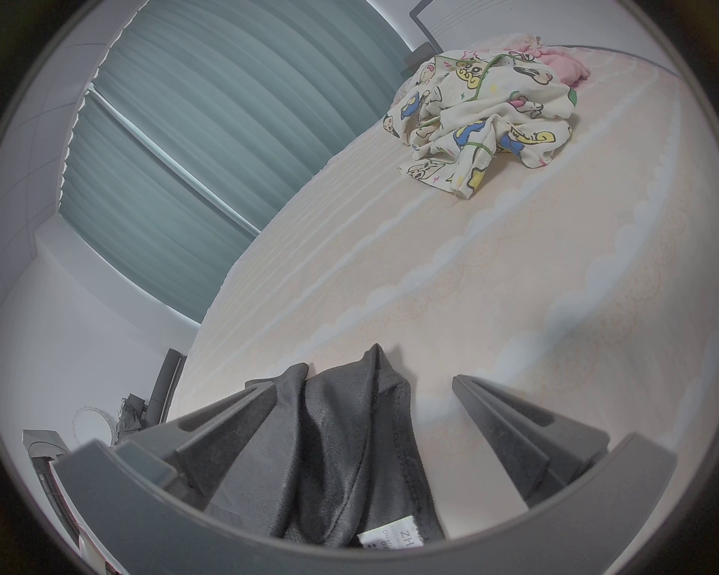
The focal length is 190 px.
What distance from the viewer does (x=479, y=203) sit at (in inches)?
4.89

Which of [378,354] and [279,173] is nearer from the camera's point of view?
[378,354]

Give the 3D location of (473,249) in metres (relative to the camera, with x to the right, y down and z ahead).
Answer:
(0.072, -0.024, 0.110)

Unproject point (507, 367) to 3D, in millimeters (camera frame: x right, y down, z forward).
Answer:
(64, 34, 68)

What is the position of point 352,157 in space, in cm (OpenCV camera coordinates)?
(-2.0, -43.2, 56.6)

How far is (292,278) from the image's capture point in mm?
281

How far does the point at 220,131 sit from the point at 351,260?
159.9cm

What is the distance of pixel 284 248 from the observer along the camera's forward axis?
1.400 feet

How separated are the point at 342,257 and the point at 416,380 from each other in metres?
0.154

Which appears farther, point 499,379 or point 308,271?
point 308,271

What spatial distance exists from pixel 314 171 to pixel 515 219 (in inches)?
58.48

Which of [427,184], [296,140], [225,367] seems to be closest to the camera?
[427,184]

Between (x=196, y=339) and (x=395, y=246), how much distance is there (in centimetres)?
108.2

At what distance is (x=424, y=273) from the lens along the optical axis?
4.99 inches

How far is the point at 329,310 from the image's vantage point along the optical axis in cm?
17.4

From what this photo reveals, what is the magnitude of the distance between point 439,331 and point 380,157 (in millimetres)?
383

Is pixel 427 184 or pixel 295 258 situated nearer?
pixel 427 184

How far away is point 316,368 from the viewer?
5.66 inches

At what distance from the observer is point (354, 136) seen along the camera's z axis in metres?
1.159

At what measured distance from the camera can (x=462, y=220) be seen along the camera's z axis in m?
0.127

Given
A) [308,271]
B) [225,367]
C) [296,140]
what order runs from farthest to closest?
[296,140]
[225,367]
[308,271]

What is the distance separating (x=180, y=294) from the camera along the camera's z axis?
1667 mm

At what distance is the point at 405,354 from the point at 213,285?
222.7 cm
